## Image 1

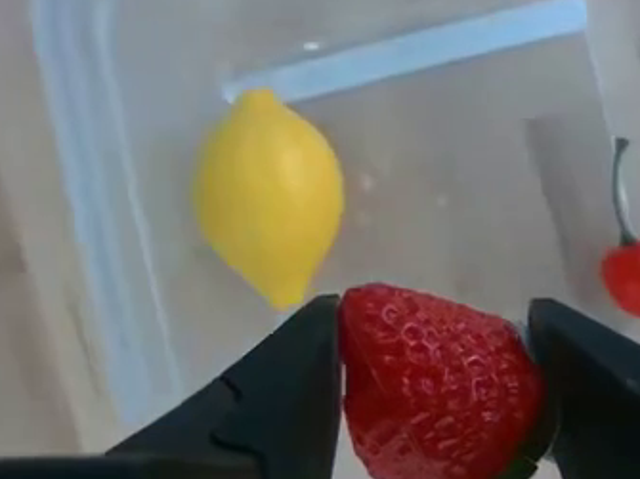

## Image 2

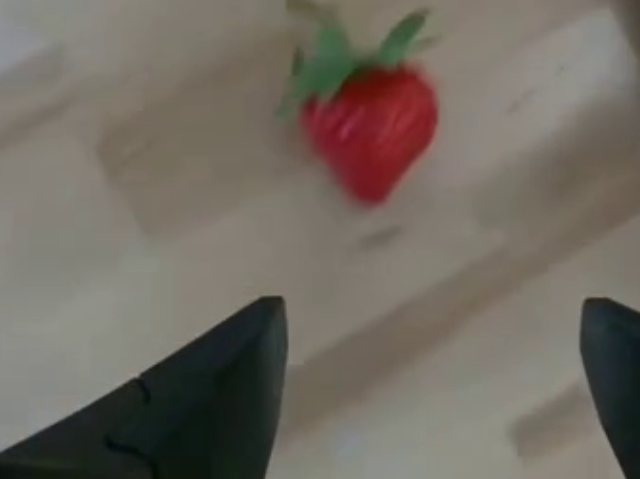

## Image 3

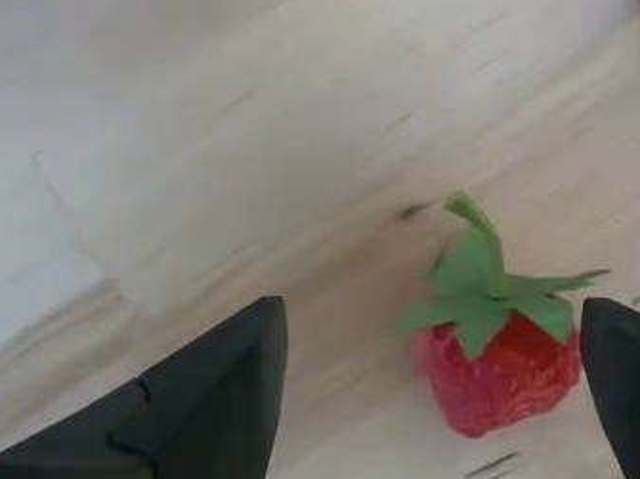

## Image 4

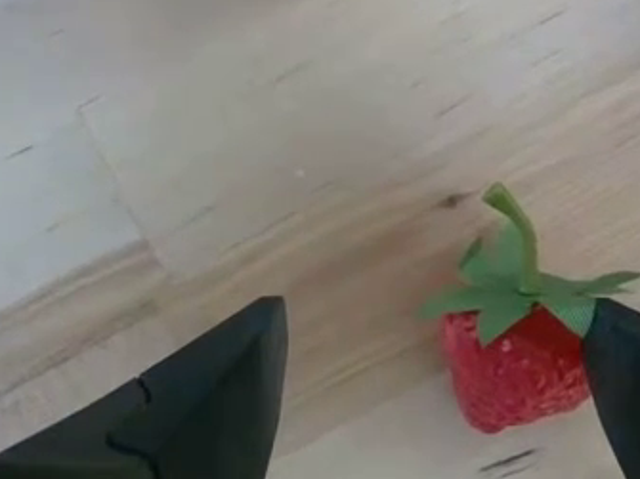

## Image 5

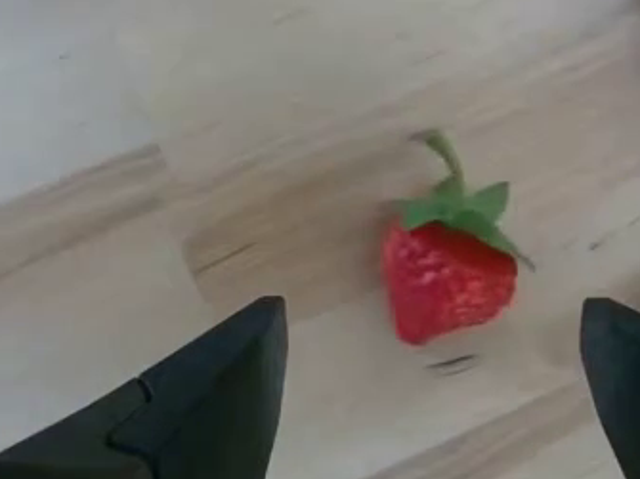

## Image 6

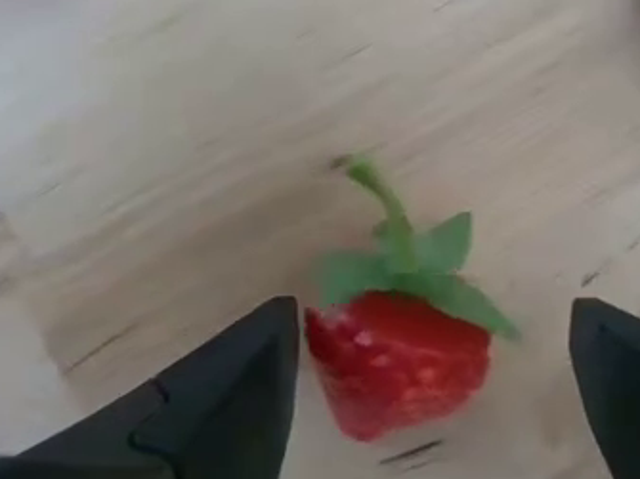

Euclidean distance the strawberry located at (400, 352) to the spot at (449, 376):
1.0 centimetres
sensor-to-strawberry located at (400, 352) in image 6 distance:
10.4 centimetres
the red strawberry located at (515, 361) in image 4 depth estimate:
12.2 centimetres
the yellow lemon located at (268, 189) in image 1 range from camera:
16.8 centimetres
